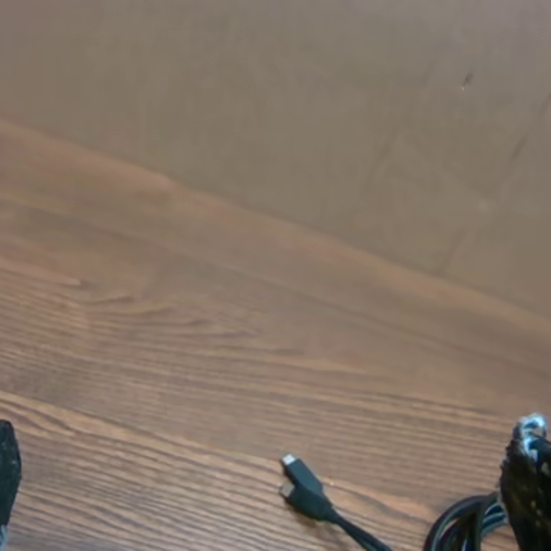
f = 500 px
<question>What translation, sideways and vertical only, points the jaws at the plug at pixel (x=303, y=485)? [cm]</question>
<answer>2.2 centimetres right; 16.8 centimetres down</answer>
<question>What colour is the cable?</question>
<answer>The cable is black.</answer>
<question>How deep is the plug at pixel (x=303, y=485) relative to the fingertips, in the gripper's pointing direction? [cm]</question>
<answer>about 13.8 centimetres</answer>
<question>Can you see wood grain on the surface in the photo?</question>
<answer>Yes, the brown surface has visible wood grain.</answer>
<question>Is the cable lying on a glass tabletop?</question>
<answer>No, it's on wood.</answer>
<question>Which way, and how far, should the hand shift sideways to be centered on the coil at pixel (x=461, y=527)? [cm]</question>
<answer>12.0 centimetres right</answer>
